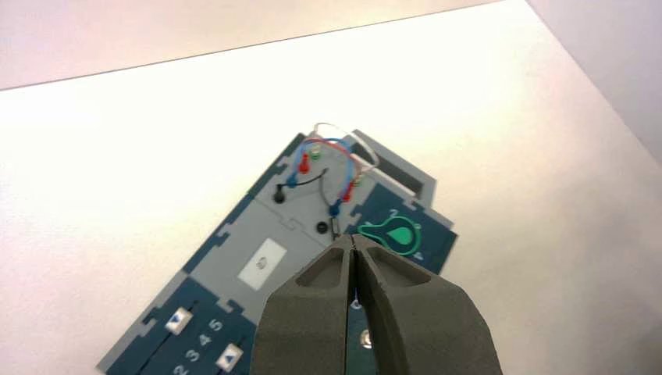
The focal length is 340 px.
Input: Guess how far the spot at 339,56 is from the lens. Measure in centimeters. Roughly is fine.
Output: 58
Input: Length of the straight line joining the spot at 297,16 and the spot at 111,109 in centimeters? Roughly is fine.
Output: 33
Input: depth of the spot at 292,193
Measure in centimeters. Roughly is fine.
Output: 37
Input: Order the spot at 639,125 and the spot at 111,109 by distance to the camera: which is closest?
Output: spot at 111,109
